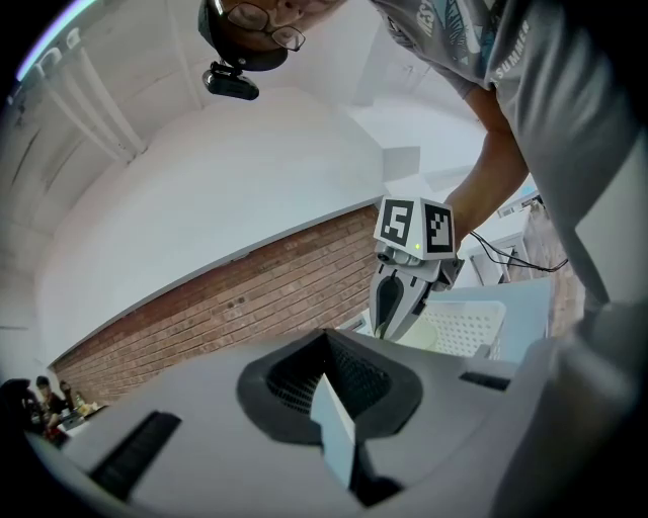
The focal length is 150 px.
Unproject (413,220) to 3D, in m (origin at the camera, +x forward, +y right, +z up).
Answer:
(0.144, 0.092, 0.038)

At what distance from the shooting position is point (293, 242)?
0.873 metres

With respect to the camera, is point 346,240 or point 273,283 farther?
point 346,240

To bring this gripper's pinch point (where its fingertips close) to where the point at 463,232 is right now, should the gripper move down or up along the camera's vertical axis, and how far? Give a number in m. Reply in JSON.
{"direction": "up", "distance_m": 0.090}

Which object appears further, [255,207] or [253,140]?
[253,140]

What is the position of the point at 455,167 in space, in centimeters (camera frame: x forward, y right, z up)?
(119.0, 138.8, 95.6)

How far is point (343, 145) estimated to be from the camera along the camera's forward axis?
96.8 centimetres

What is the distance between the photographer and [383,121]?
823mm

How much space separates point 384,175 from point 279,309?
0.996m

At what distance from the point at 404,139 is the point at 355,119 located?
351 mm

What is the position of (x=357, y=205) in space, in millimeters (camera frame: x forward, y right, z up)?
(906, 204, 316)

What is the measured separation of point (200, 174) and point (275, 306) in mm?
930

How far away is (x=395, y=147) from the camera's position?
0.757 m

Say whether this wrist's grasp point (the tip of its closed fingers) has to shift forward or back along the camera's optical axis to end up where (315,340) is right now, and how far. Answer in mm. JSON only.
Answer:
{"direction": "back", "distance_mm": 18}

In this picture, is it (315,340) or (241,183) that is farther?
(241,183)

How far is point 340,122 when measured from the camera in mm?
870

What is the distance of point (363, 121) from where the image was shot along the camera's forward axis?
0.777 meters

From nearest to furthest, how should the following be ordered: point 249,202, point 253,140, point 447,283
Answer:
point 447,283 < point 249,202 < point 253,140

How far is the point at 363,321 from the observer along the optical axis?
1.351 ft

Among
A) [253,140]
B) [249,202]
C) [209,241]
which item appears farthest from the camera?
[253,140]

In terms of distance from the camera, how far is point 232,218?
0.710m

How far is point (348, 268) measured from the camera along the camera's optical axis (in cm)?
90.3

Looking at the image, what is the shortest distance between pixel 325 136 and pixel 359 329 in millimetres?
1244

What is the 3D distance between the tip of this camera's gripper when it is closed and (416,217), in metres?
0.131

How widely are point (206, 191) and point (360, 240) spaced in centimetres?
98.6

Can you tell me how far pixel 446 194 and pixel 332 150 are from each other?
44.73 inches

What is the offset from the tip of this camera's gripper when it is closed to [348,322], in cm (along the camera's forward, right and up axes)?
(29.8, 6.0, -13.2)
